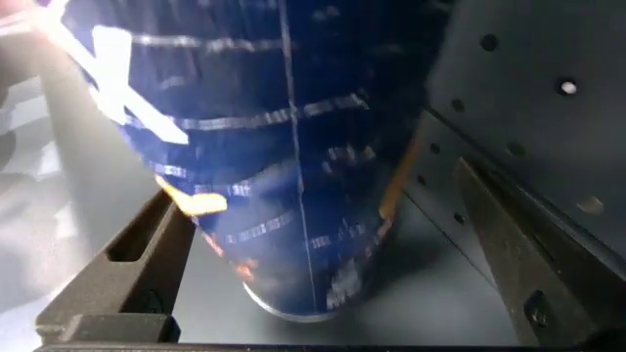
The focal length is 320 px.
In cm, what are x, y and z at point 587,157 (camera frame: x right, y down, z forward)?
(7.3, -0.5, 8.4)

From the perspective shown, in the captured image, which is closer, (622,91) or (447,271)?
(622,91)

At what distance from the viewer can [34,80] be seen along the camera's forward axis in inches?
10.68

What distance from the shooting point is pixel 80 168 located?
8.37 inches

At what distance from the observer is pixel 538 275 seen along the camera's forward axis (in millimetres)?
76

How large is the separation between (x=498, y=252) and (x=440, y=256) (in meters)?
0.075

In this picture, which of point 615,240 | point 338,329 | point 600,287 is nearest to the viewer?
point 600,287

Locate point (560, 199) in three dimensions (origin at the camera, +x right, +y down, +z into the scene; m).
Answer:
(0.076, 0.007, 0.096)

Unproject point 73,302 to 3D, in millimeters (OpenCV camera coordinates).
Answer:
(-49, 26, 64)

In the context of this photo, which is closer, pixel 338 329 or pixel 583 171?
pixel 583 171

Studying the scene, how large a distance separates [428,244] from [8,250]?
233 millimetres

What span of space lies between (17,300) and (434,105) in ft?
0.726

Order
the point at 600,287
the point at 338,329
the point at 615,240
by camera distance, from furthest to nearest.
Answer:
1. the point at 338,329
2. the point at 615,240
3. the point at 600,287

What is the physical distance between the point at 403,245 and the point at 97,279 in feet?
0.460

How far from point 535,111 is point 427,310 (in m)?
0.106

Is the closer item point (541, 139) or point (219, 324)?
point (541, 139)

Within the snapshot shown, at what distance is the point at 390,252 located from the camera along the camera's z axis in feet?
0.555

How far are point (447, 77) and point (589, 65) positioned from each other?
0.135ft

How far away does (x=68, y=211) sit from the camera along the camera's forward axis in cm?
19.2

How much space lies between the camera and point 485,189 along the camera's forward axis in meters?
0.101

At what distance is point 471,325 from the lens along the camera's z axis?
150 millimetres

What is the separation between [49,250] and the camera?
177mm

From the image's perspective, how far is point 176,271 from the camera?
90mm
